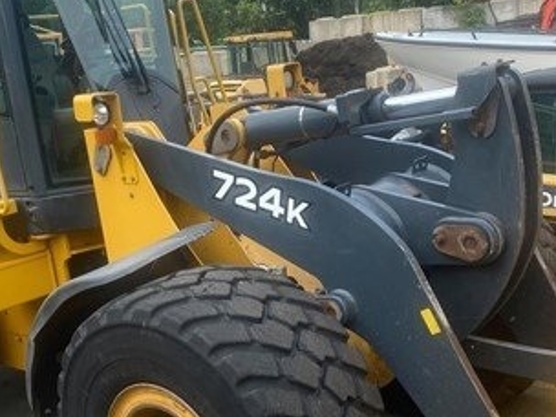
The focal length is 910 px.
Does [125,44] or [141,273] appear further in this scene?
[125,44]

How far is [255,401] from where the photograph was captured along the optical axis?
106 inches

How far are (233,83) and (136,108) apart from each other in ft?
14.1

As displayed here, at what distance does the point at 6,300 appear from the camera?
13.9 feet

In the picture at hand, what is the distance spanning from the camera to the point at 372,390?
2.87 m

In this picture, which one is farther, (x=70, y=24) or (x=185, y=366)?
(x=70, y=24)

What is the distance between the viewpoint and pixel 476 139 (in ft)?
10.3

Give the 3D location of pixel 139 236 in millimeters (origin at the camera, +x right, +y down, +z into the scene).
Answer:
(-573, 118, 3755)

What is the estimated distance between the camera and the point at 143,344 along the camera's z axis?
2.95 meters

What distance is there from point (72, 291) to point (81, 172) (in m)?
1.08

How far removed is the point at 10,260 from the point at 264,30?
79.2ft

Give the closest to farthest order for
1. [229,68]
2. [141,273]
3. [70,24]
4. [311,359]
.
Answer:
[311,359]
[141,273]
[70,24]
[229,68]

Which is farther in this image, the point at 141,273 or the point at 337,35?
the point at 337,35

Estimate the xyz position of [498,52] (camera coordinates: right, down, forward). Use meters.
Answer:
(2.78, -1.96, 11.68)

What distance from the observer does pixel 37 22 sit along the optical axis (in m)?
4.14

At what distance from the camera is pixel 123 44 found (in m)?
4.29

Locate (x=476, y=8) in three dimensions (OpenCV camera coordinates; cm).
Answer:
(510, -512, 2386)

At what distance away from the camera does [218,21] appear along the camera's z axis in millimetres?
27443

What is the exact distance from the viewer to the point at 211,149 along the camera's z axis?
389 centimetres

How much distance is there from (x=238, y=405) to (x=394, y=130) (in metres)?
1.37

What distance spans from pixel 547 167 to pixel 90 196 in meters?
2.87

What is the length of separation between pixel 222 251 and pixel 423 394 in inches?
42.3

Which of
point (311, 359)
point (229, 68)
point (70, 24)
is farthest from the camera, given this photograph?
point (229, 68)
